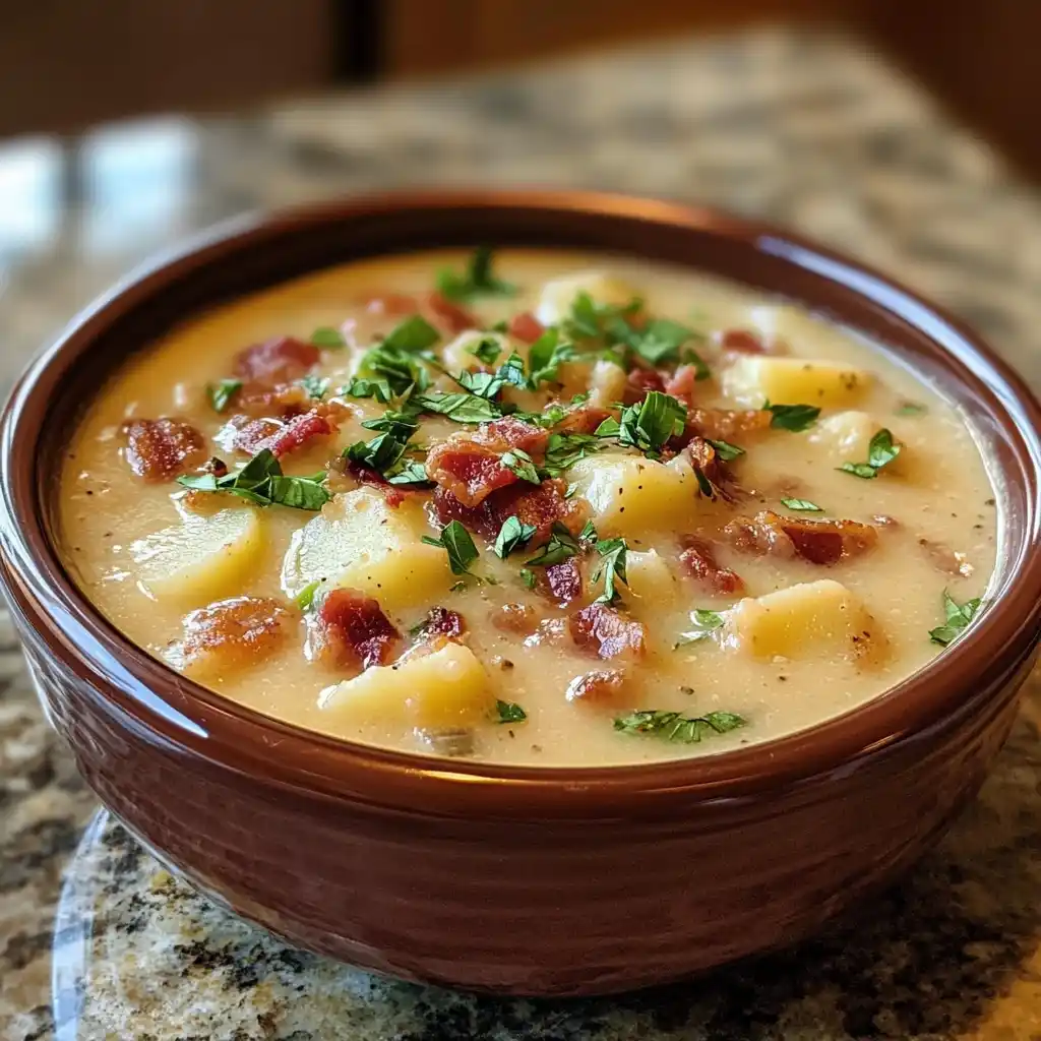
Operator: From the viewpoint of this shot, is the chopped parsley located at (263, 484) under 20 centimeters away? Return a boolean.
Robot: False
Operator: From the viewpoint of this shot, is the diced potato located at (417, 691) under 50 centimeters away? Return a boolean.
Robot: True
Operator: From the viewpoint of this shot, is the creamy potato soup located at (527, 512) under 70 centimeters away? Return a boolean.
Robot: True
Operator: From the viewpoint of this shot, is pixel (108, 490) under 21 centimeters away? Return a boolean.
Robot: False
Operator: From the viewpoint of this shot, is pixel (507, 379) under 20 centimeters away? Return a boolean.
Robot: False
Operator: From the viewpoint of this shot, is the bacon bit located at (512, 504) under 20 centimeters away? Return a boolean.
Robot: False
